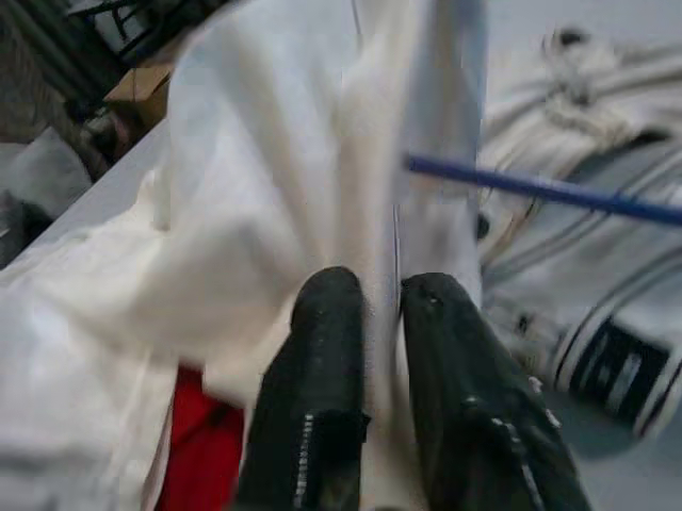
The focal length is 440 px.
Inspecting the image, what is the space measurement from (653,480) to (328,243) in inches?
5.78

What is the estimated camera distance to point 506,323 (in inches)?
7.21

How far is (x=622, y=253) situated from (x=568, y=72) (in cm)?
10.3

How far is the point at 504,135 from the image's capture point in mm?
233

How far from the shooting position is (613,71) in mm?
223

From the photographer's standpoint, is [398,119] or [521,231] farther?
[521,231]

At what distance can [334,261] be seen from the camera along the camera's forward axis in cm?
10.3

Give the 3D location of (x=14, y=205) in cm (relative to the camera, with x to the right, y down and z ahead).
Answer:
(-76.2, -11.8, 98.8)

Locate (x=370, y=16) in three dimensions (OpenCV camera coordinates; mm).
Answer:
(8, -71, 127)

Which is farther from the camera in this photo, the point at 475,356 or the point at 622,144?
the point at 622,144

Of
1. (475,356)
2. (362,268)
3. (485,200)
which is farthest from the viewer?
(485,200)

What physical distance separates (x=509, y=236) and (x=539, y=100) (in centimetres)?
8.1

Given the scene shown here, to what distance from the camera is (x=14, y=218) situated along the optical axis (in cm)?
98.1

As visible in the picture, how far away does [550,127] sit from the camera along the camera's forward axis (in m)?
0.218

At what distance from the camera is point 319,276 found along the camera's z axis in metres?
0.090

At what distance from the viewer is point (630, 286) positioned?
0.553 feet

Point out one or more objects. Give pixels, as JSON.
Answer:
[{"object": "red cloth", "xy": [201, 452]}]

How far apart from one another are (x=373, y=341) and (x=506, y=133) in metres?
0.189
